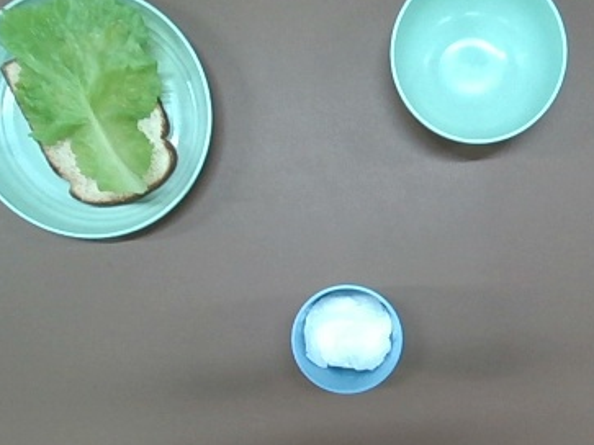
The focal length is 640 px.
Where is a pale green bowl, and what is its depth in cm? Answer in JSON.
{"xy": [480, 44], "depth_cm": 52.0}
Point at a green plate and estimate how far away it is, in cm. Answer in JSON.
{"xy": [10, 162], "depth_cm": 51.7}
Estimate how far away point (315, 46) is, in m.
0.525
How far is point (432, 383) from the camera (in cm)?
56.2
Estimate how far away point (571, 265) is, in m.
0.553
